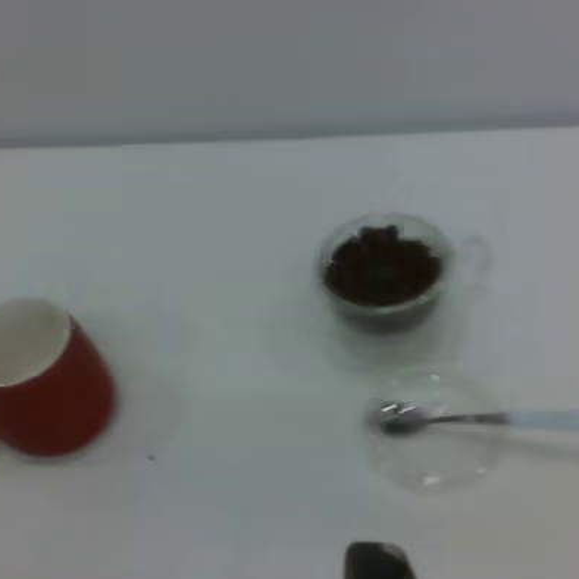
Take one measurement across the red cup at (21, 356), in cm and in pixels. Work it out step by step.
Physical span: about 10.2 cm
Endpoints: (21, 299), (21, 450)
Span in the image = 450 - 299 = 151 px
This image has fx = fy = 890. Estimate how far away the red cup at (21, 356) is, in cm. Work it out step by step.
Distance = focal length * physical span / span in the image = 890 * 10.2 / 151 = 60.1 cm
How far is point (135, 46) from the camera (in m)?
0.72
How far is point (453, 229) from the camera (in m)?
0.67
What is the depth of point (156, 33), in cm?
71.1
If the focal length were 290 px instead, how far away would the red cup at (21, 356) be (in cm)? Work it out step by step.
Distance = focal length * physical span / span in the image = 290 * 10.2 / 151 = 19.6 cm
